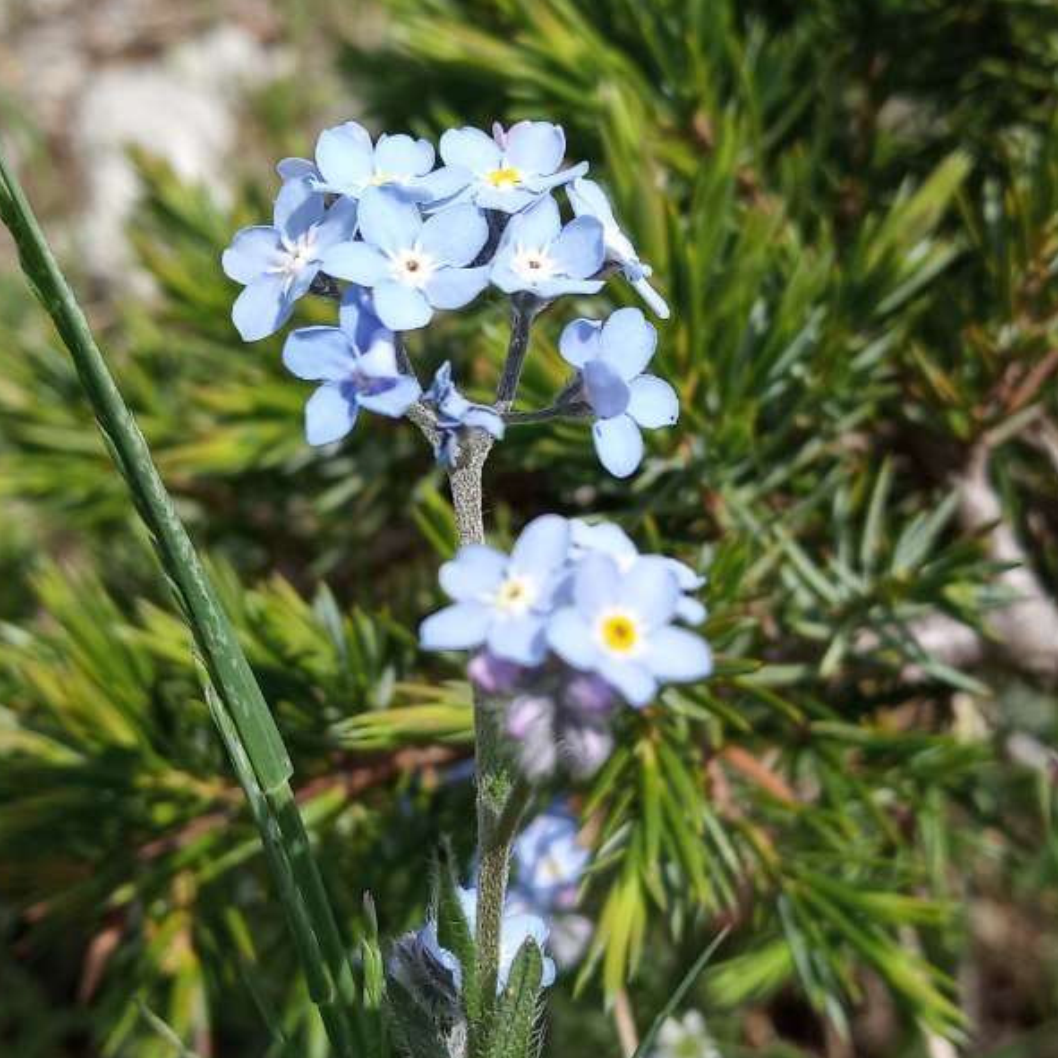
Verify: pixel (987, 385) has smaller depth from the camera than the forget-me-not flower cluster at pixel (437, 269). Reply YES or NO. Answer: NO
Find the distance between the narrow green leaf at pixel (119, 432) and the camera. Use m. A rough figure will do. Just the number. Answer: 0.15
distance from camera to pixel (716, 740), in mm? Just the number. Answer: 208
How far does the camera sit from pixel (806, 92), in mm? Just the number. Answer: 240
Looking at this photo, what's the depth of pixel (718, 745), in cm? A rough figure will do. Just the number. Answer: 21
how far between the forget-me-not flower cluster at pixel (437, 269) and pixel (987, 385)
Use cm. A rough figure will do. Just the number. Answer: 8
